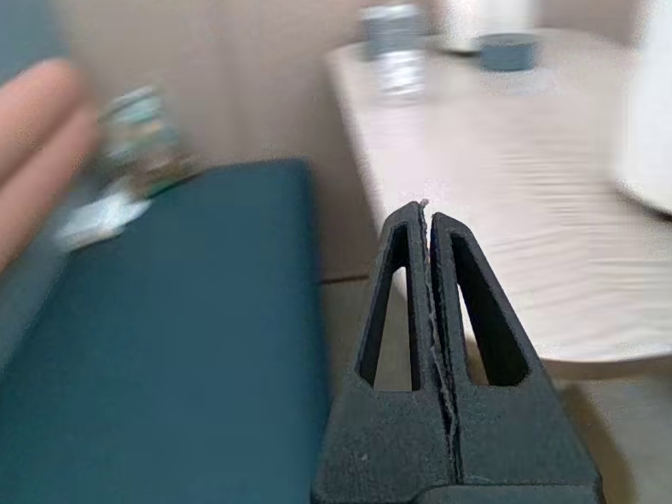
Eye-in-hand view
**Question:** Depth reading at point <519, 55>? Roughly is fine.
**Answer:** 1100 mm

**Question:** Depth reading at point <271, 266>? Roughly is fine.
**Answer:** 1080 mm

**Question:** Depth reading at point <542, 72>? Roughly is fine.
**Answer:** 1077 mm

